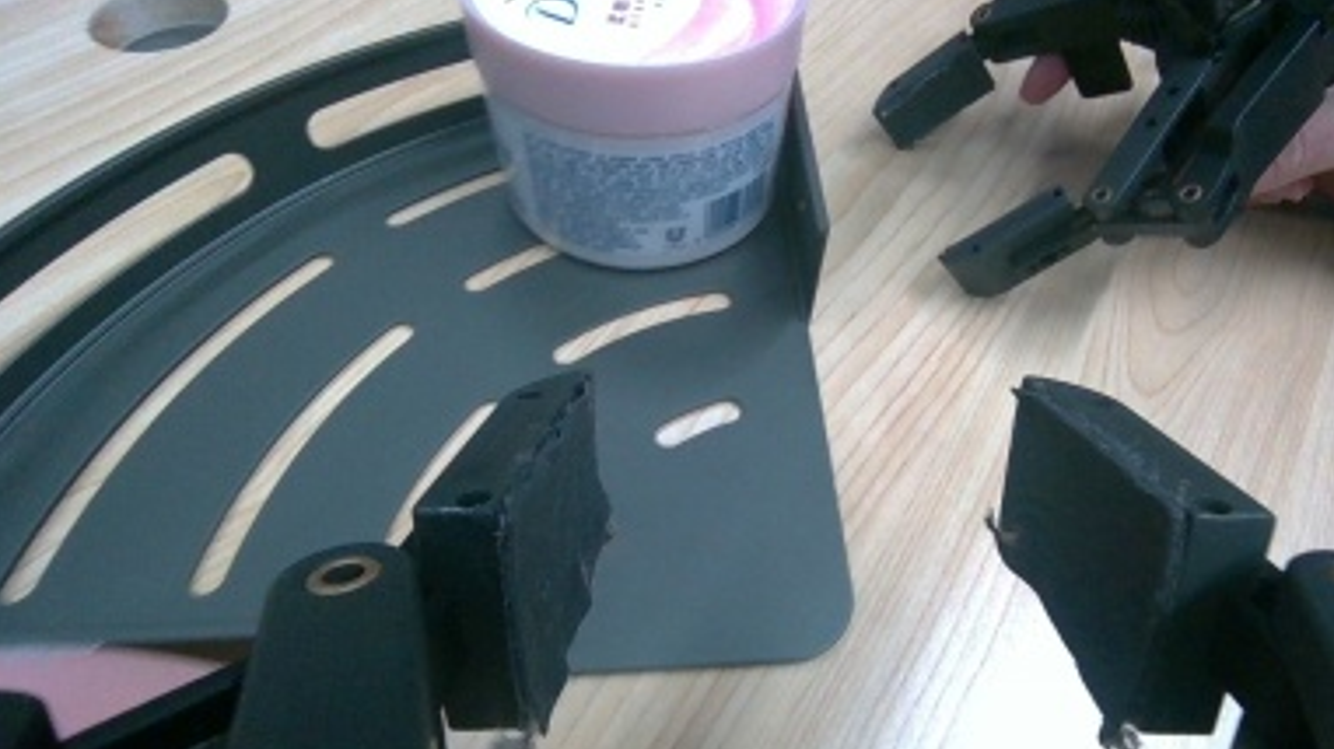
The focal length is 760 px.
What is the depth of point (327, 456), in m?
0.20
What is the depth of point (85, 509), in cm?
18.4
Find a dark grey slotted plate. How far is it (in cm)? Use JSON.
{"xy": [723, 575], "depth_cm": 18.5}
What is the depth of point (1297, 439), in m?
0.22
